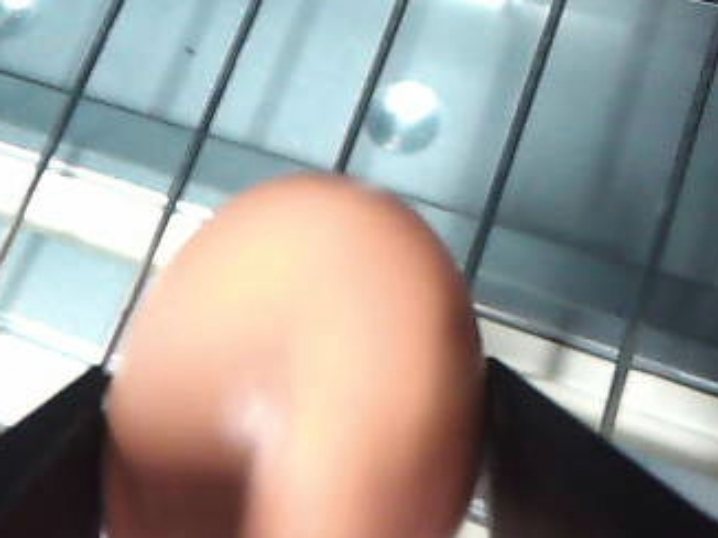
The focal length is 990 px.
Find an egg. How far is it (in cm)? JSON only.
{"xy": [289, 466], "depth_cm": 9.1}
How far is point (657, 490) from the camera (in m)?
0.09
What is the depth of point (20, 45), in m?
0.24
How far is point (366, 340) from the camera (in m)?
0.10
